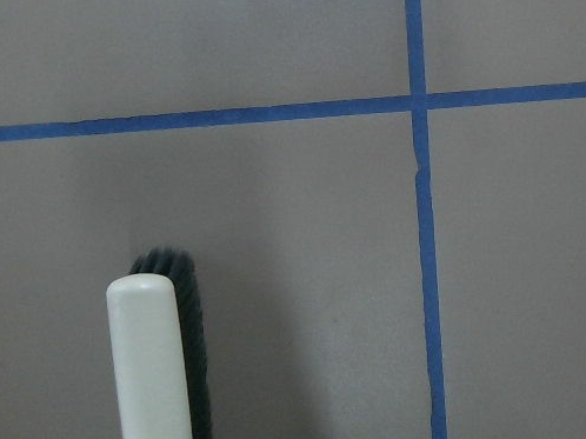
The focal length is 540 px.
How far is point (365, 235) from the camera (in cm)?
35.3
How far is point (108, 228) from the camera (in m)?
0.359
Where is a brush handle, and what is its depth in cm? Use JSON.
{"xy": [142, 313], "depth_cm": 30.4}
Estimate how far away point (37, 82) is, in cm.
35.5
